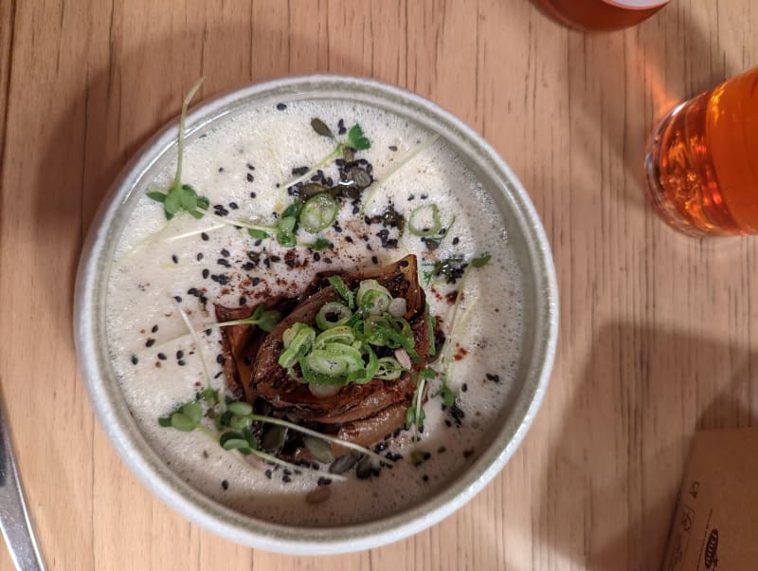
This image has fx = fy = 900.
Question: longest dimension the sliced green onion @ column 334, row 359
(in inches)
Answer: roughly 0.8 inches

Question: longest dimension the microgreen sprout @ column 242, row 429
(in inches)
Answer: roughly 3.4 inches

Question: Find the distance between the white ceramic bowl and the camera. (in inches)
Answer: roughly 13.0 inches

